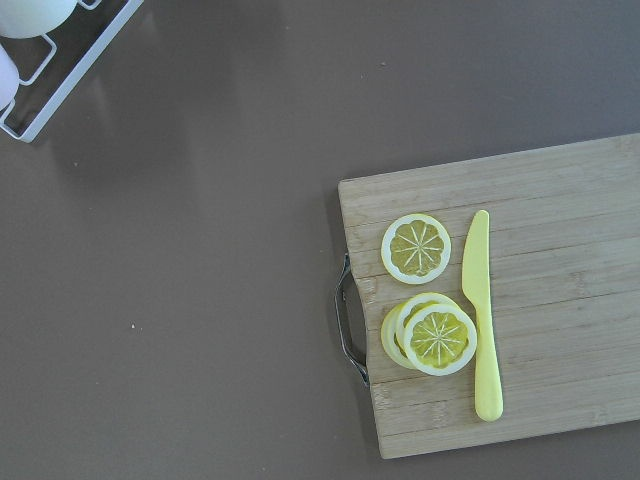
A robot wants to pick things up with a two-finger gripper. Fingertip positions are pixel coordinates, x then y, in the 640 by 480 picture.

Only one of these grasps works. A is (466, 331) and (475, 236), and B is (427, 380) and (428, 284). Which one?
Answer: B

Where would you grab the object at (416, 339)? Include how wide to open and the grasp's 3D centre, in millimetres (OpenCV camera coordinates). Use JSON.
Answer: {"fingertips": [[377, 331], [479, 334]], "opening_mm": 85, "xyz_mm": [90, 76, 388]}

